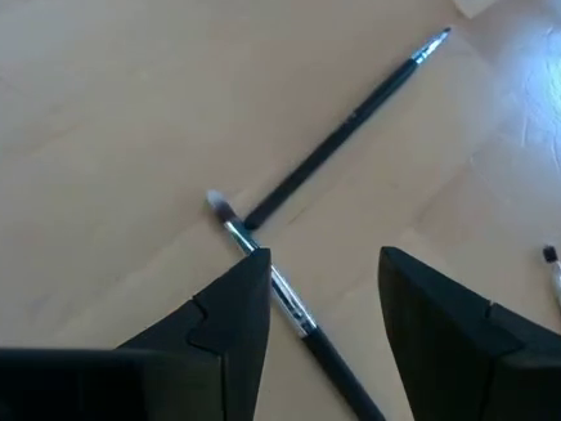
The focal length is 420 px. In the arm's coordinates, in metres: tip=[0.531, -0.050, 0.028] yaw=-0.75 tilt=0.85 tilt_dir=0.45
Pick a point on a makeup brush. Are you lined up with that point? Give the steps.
Makeup brush: pixel (312, 335)
Where the gripper would land if lowered straight down: (280, 283)
Error right in the image: about 0.009 m
Error up in the image: about -0.014 m
Image right, in the arm's axes = (cos(yaw), sin(yaw)) = (cos(-0.75), sin(-0.75)) = (0.732, -0.682)
Image up, in the arm's axes = (-sin(yaw), cos(yaw)) = (0.682, 0.732)
Move = error right * image right + error up * image up = 0.009 * (0.732, -0.682) + (-0.014) * (0.682, 0.732) = (-0.003, -0.016) m
New position = tip + move = (0.531, -0.050) + (-0.003, -0.016) = (0.528, -0.066) m
Length of the move = sqrt((-0.003)^2 + (-0.016)^2) = 0.016 m
Lined up (within 0.02 m)? 0.016 < 0.02, so yes
